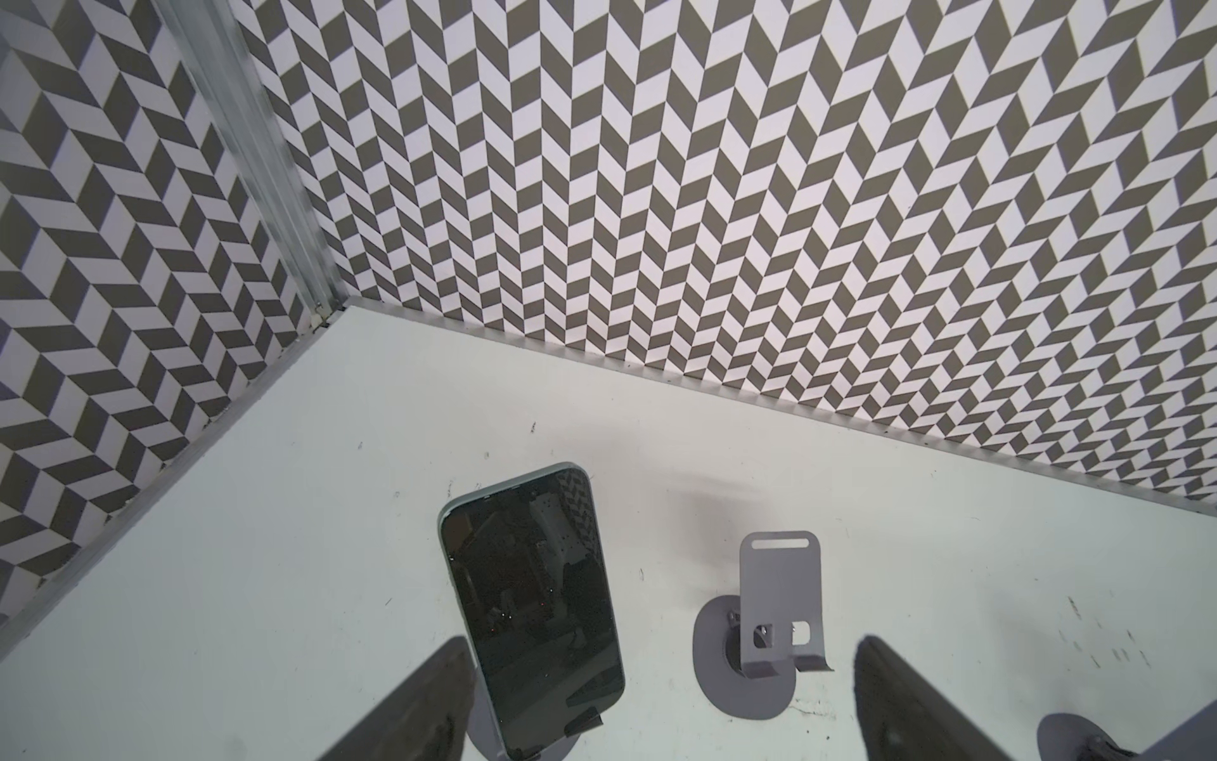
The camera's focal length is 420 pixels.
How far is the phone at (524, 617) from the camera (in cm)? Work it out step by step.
Real span ≈ 7.9 cm
Opposite edges: (466, 626), (612, 604)
Span in pixels = √((612 − 466)² + (626 − 604)²) = 148 px
Distance from the camera = focal length × real span ÷ span in pixels = 420 × 7.9 ÷ 148 = 22.4 cm
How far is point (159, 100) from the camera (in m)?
0.329
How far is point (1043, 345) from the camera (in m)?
0.446
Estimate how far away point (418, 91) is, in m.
0.358
